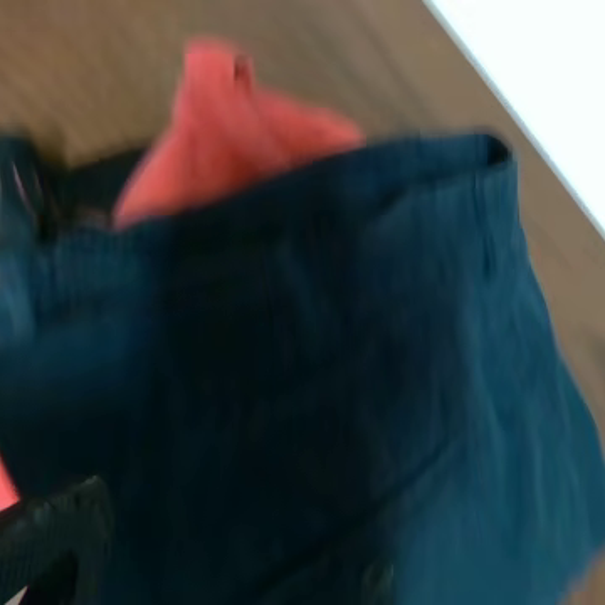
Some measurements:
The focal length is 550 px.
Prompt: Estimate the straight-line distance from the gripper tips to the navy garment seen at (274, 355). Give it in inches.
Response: 4.3 inches, roughly.

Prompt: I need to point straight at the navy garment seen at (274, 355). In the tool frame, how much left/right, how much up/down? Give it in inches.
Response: Move 1.3 inches to the left and 1.2 inches down.

